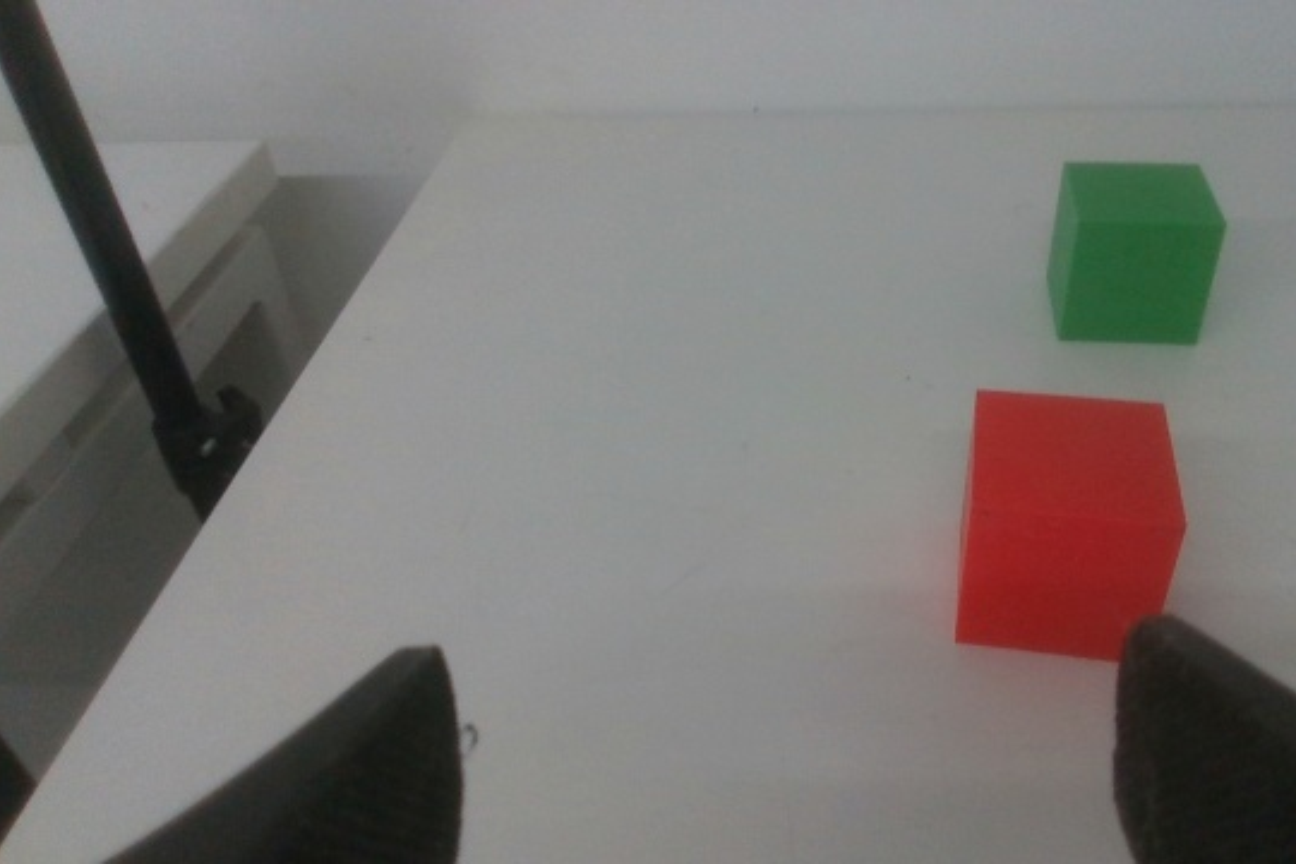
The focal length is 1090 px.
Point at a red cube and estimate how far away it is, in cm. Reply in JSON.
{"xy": [1071, 526], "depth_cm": 26.8}
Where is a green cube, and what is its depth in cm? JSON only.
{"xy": [1138, 250], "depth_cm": 39.3}
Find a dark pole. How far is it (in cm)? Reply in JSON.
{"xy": [114, 267], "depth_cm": 39.6}
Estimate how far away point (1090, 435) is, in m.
0.288
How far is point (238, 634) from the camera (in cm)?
31.4
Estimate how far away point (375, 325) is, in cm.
45.0
